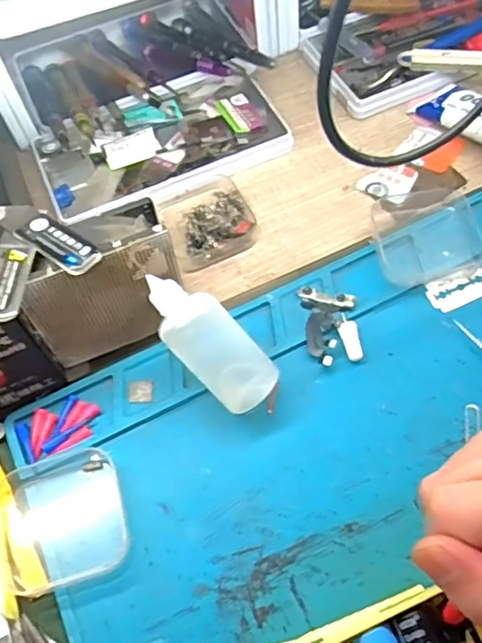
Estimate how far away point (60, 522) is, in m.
0.301
